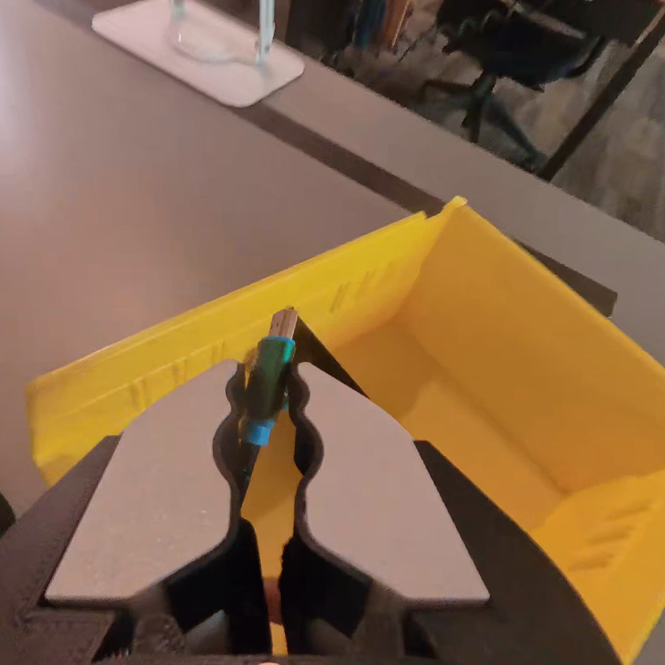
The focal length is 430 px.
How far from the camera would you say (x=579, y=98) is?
298.2cm

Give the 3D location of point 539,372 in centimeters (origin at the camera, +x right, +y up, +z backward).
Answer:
(13.5, -3.2, -31.6)

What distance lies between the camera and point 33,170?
363mm

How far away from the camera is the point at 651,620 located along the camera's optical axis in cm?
17.2

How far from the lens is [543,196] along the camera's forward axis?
58.2 centimetres

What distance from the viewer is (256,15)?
2415 mm

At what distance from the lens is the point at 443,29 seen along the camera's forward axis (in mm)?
1570

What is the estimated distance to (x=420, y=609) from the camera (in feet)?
0.20

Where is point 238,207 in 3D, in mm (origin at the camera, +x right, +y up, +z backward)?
(-93, 110, -411)

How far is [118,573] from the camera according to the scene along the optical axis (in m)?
0.06

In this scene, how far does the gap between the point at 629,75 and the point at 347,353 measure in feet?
6.03

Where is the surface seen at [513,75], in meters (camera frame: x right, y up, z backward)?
(0.596, 0.863, -1.777)

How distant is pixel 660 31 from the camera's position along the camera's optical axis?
163.3cm
